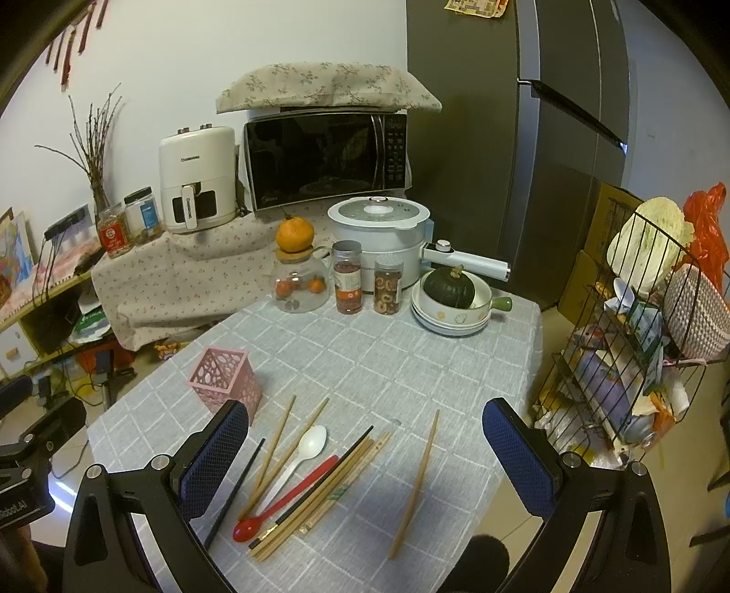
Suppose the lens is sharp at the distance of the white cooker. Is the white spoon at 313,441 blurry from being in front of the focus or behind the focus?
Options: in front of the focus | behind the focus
in front of the focus
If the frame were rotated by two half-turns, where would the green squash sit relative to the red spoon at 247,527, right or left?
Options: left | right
right
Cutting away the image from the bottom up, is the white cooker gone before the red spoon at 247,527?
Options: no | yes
no
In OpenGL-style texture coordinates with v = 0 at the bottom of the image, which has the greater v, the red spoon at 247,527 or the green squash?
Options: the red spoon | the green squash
the green squash
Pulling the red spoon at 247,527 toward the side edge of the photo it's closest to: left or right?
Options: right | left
left
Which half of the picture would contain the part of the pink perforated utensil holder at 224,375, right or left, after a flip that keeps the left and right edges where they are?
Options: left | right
left
